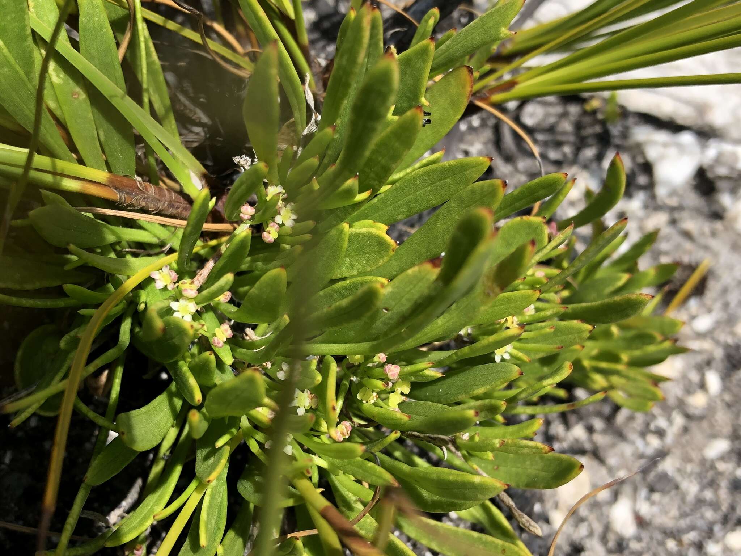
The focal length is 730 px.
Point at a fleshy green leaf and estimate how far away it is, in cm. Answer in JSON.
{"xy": [149, 420], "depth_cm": 10.9}
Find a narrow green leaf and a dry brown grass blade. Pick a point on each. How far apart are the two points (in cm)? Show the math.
Narrow green leaf: at (422, 190), depth ≈ 11.9 cm
Dry brown grass blade: at (153, 219), depth ≈ 12.0 cm
Gap in the image plane ≈ 4.4 cm
Depth gap = 12.0 − 11.9 = 0.1 cm
Total distance = √(gap in the image plane² + depth gap²) = √(4.4² + 0.1²) = 4.4 cm
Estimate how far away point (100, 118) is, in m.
0.120
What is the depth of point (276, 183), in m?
0.122
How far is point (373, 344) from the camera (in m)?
0.107
